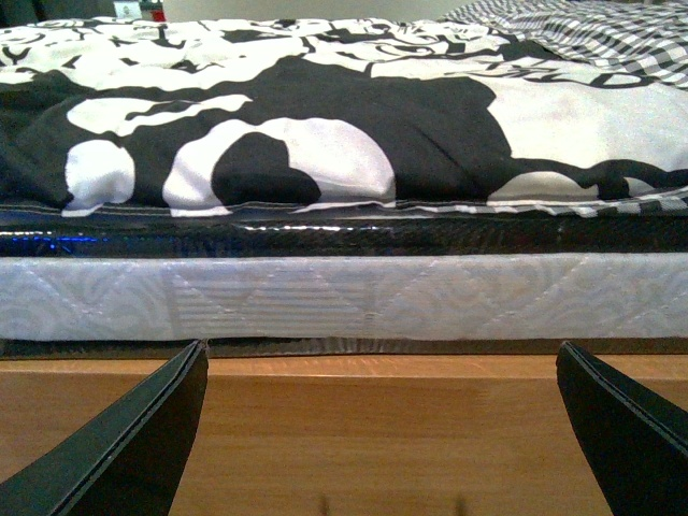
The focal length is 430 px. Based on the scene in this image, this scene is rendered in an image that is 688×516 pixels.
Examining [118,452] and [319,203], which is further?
[319,203]

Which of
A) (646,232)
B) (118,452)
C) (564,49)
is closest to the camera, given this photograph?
(118,452)

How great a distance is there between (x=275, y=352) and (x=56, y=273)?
4.92 inches

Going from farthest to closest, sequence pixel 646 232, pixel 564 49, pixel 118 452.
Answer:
pixel 564 49
pixel 646 232
pixel 118 452

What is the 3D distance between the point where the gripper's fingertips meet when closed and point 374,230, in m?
0.127

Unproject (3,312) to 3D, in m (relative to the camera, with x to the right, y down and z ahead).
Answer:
(-0.191, 0.028, 0.237)

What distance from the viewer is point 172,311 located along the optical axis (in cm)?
23.8

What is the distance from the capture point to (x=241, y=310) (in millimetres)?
238

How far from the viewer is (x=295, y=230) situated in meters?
0.220

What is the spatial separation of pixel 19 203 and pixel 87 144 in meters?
0.047

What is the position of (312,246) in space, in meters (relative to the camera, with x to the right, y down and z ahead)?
(-0.017, -0.008, 0.225)

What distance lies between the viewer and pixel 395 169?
0.733ft

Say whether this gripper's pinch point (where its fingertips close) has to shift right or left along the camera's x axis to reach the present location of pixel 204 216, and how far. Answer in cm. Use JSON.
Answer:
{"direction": "left", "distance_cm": 8.1}

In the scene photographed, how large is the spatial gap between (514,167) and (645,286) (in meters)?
0.101

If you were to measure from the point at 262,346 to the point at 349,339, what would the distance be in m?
0.051

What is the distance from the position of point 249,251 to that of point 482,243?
12.1cm

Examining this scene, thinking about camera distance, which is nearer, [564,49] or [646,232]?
[646,232]

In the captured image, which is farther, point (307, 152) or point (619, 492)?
point (307, 152)

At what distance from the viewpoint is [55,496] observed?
0.058m

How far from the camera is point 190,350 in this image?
0.092m

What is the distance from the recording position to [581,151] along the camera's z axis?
0.750 feet

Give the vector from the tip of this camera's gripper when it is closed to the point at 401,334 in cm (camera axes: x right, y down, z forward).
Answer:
(2.5, 2.0, 14.8)

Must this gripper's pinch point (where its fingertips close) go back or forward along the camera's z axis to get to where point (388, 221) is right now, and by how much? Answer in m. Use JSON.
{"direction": "forward", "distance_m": 0.120}

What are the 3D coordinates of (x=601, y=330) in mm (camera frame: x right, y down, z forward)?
(148, 40, 245)

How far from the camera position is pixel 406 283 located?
232 mm

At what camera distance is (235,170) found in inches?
8.68
